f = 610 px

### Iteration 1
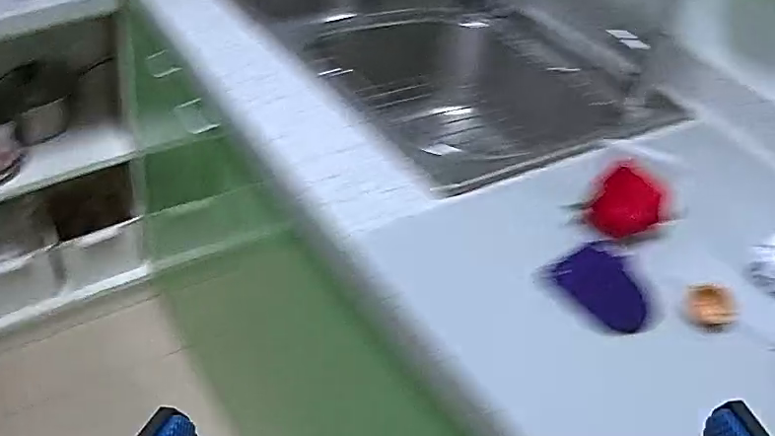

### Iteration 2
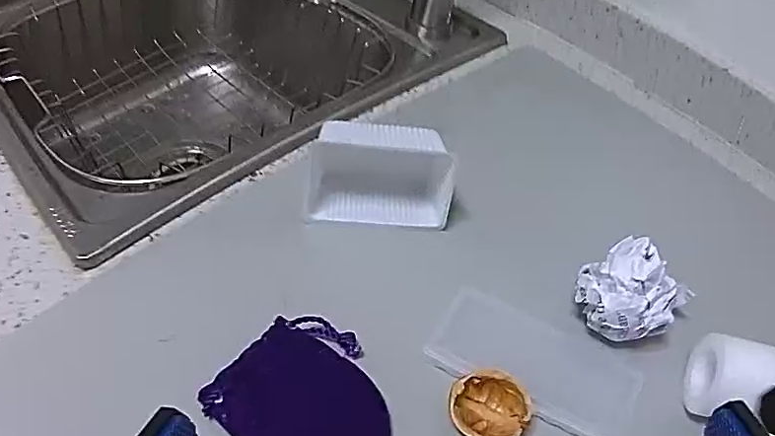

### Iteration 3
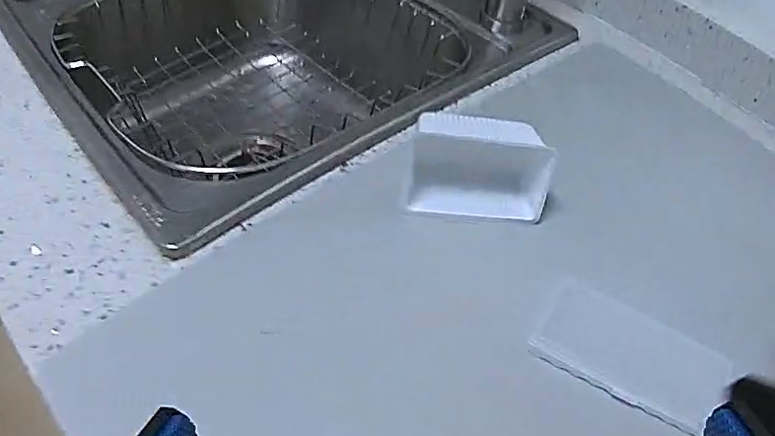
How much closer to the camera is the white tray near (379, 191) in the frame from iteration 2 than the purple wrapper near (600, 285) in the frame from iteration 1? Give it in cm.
7.5 cm
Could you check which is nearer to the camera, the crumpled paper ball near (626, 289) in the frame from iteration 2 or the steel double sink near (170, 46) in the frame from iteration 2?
The crumpled paper ball
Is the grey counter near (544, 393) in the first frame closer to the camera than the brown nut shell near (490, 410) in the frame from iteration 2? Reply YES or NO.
NO
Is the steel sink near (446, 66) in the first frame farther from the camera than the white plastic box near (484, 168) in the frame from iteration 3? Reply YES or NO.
YES
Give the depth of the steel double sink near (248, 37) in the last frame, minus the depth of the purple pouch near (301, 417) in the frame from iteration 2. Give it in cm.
36.7 cm
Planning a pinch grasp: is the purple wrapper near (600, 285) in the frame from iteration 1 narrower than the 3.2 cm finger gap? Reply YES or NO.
NO
